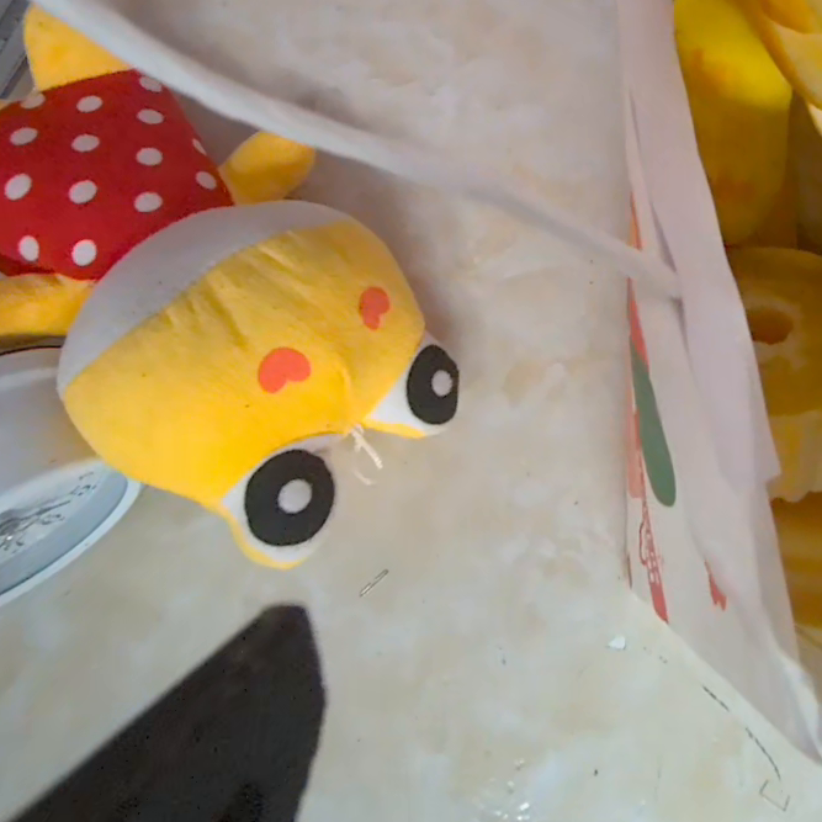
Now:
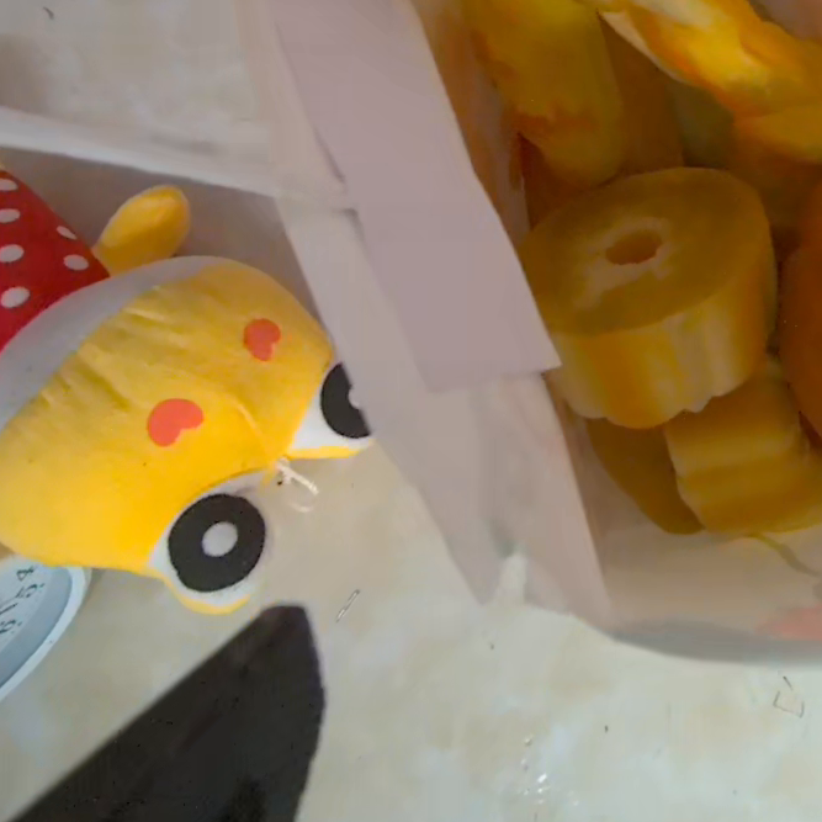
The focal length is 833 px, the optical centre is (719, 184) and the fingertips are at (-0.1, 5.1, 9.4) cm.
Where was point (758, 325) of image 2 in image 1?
out of view
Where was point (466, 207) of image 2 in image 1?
[727, 291]
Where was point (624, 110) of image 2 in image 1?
[780, 188]
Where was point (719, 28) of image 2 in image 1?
out of view
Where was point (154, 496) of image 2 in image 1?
[247, 438]
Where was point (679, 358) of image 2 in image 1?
[799, 449]
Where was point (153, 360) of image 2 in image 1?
[277, 305]
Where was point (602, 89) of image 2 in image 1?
[769, 166]
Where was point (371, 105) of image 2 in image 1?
[674, 182]
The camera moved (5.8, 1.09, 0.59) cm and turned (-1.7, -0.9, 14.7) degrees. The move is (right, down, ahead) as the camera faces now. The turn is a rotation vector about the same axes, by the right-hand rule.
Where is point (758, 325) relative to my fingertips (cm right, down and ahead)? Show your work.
In image 1: out of view, so can't triangulate
Depth by eye ≈ 26.4 cm
Right of the camera ≈ 1.2 cm
Down from the camera ≈ 4.2 cm
Offset = (right, down, depth) − fingertips = (1.2, 4.2, 26.4) − (-0.1, 5.1, 9.4) = (1.3, -0.9, 17.0) cm
Between the fingers? no
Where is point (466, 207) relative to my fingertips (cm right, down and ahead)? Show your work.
In image 1: (727, 291)
Lens distortion: small
With the camera's turn undone = (727, 291) rotated by (1.7, 0.9, -14.7) degrees = (764, 259)
Shift in x = 764 − 466 = 298 px
Pixels from centre = 764 − 719 = 45 px
Depth = (focal length × move right − pixels from centre × move ahead) / shift = (833 × 5.8 − 45 × 0.59) / 298 = (4831.4 − 26.55) / 298 = 4804.85 / 298 = 16.1 cm
Right of the camera = (x − centre x) × depth / focal length = (466 − 719) × 16.1 / 833 = -4.9 cm
Down from the camera = (y − centre y) × depth / focal length = (207 − 184) × 16.1 / 833 = 0.4 cm
Offset = (right, down, depth) − fingertips = (-4.9, 0.4, 16.1) − (-0.1, 5.1, 9.4) = (-4.8, -4.7, 6.7) cm
Between the fingers? no
